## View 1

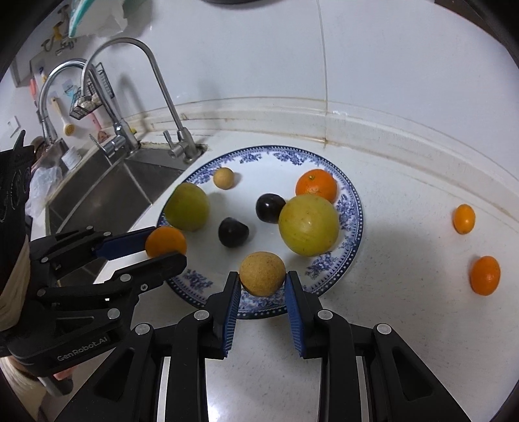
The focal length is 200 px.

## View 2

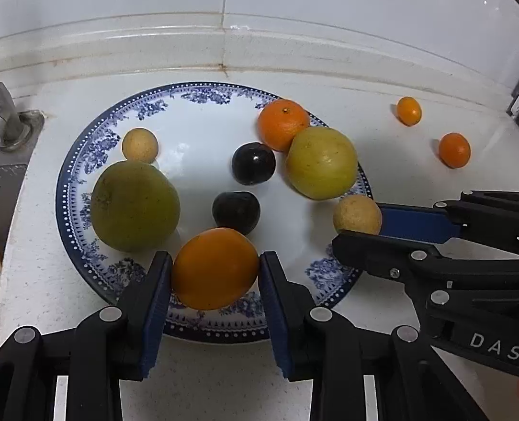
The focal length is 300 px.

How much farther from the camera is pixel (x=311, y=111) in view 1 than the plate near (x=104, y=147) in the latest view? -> 7 centimetres
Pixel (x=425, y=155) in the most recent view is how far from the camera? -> about 28 centimetres
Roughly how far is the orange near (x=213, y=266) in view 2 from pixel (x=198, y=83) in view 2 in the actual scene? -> about 20 centimetres
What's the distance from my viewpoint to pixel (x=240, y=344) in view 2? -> about 14 centimetres
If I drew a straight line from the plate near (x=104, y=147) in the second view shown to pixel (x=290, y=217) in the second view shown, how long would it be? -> about 14 centimetres
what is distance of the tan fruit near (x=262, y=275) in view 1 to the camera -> about 11 centimetres
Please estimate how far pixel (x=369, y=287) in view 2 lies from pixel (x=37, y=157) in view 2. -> about 26 centimetres
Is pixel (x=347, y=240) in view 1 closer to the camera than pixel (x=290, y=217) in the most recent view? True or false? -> true
